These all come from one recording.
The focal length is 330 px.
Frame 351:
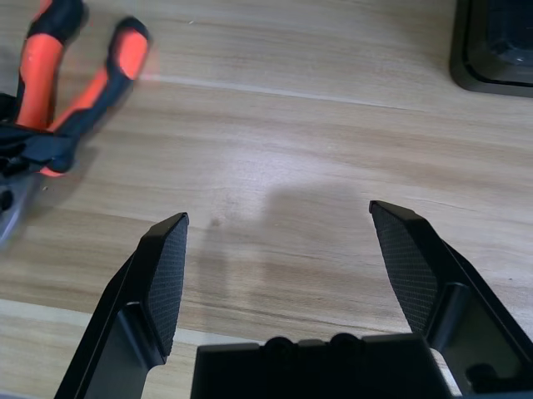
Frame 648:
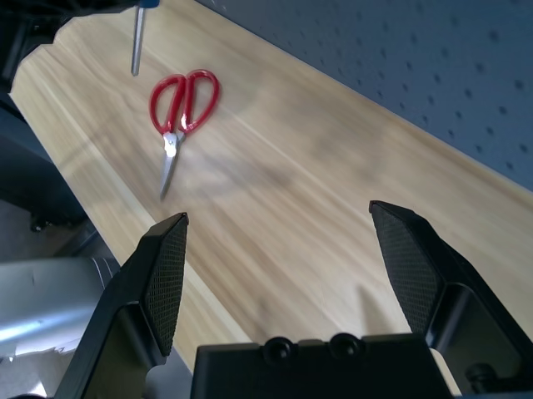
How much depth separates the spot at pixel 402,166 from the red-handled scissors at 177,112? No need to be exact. 9 cm
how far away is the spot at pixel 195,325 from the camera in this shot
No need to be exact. 28 cm
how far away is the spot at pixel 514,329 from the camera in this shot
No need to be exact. 7 cm
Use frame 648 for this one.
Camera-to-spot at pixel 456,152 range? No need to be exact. 28 cm
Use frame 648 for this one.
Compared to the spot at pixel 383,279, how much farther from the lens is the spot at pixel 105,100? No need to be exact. 16 cm
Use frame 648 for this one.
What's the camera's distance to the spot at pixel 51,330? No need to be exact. 29 cm
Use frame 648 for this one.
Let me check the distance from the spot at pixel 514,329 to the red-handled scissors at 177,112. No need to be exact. 37 cm
